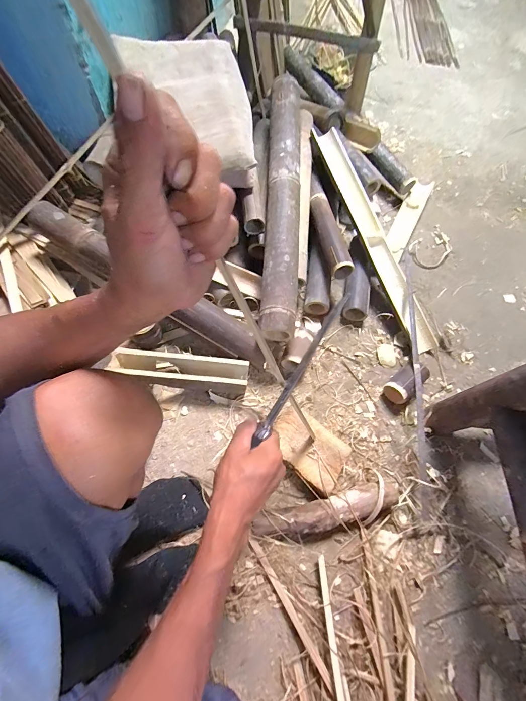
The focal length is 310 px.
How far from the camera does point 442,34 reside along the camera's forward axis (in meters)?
1.532

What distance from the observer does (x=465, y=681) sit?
1.739 feet

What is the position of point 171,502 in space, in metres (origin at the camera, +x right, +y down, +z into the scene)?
(-0.177, 0.292, 0.596)

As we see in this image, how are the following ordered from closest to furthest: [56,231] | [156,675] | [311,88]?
[156,675], [56,231], [311,88]

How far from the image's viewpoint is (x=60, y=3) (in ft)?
2.062

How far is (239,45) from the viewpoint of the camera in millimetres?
983

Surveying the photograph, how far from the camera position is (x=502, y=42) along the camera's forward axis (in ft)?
5.169

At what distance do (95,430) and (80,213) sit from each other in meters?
0.846

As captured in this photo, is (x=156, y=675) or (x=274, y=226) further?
(x=274, y=226)

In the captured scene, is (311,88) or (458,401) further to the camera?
(311,88)

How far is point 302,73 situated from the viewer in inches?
41.97

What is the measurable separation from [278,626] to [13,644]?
0.477m

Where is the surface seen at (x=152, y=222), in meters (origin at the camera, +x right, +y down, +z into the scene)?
(-0.060, -0.069, 0.167)

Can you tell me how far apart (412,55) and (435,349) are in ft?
5.081

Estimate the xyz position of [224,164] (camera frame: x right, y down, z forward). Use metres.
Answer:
(-0.084, -0.406, 0.674)

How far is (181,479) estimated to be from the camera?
640 millimetres

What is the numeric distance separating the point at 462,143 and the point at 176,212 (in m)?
1.486

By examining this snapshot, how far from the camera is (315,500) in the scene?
0.631 meters

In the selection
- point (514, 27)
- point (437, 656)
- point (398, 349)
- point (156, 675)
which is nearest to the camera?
point (156, 675)

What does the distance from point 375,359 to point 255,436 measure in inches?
19.69

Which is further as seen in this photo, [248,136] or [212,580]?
[248,136]

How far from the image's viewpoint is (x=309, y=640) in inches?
21.27

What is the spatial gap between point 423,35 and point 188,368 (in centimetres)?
202.5
